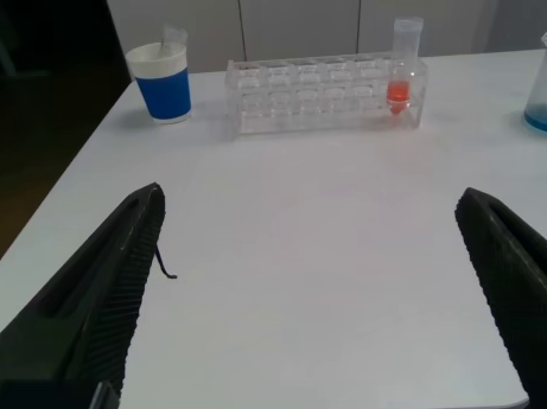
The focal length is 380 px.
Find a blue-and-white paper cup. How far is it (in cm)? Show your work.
Position in the image: (158, 71)
Edge pixels: (155, 43), (162, 122)
Span in pixels = sqrt((162 - 155)**2 + (122 - 43)**2) = 79 px
Real span ~ 10.9 cm
Depth = focal length * real span / span in pixels = 380 * 10.9 / 79 = 52.4 cm
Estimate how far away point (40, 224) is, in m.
0.391
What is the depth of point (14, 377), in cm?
6.2
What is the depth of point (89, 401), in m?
0.058
